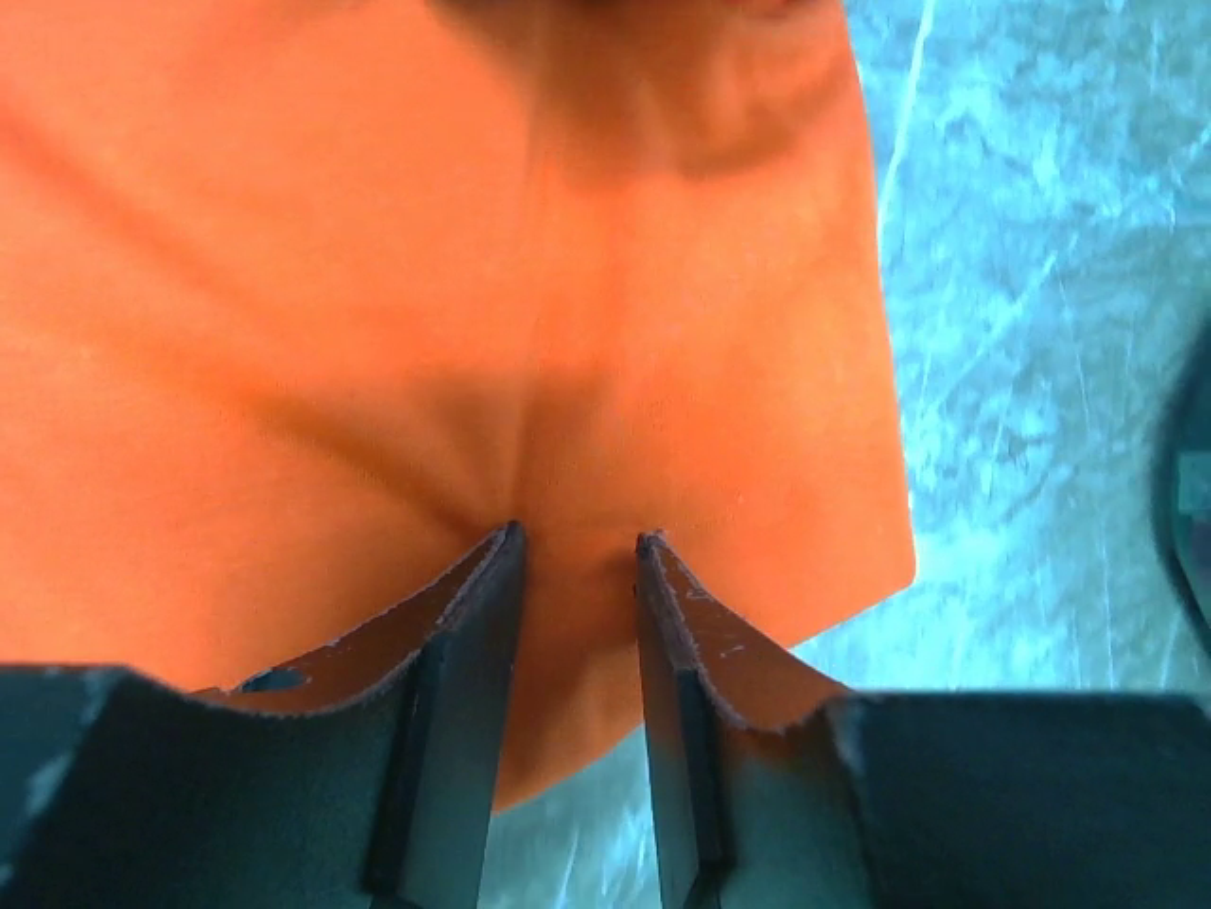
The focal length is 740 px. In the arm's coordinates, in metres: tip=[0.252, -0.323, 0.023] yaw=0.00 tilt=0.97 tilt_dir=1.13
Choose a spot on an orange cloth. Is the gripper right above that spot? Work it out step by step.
Orange cloth: at (375, 279)
Where the gripper would land: (561, 544)
Gap right in the image ≈ -0.037 m
Gap up in the image ≈ 0.051 m
Image right, in the arm's axes = (cos(yaw), sin(yaw)) = (cos(0.00), sin(0.00)) = (1.000, 0.000)
Image up, in the arm's axes = (-sin(yaw), cos(yaw)) = (0.000, 1.000)
Move = gap right · image right + gap up · image up = -0.037 · (1.000, 0.000) + 0.051 · (0.000, 1.000) = (-0.037, 0.051) m
Goal = tip + move = (0.252, -0.323) + (-0.037, 0.051) = (0.215, -0.272) m
Distance to move = √((-0.037)² + 0.051²) = 0.063 m
Lined up (within 0.02 m)? 0.063 ≥ 0.02, so no
